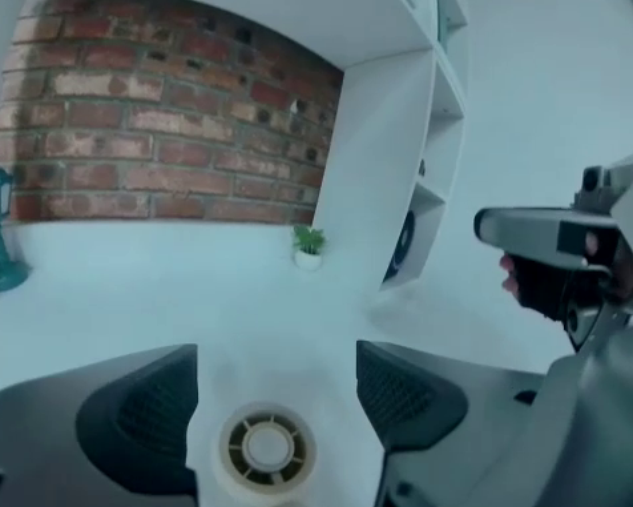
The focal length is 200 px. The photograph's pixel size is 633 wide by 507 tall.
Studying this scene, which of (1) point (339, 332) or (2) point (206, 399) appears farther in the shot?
(1) point (339, 332)

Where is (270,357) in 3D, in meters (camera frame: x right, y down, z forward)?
(-0.056, 0.137, 0.243)

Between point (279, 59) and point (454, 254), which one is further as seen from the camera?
point (454, 254)

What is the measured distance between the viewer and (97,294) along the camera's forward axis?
19.9cm

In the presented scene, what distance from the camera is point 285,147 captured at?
50.8 centimetres

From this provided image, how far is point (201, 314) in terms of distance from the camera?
0.866ft

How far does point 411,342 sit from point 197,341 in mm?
356

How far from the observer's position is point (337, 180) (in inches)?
18.99

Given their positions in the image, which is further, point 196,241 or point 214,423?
point 196,241

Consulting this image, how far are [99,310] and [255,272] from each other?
0.299 meters

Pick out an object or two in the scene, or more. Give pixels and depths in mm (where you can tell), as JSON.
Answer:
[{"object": "fan", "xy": [267, 447]}, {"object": "brick wall", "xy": [160, 108], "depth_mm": 276}]

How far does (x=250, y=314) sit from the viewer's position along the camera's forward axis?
0.302m

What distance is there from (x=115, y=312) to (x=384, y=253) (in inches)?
18.85

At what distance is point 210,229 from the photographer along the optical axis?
15.19 inches

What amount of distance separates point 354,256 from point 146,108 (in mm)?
549

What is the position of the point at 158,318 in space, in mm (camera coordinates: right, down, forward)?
(-218, 96, 225)

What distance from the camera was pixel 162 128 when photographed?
0.297 metres

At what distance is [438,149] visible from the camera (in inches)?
21.51
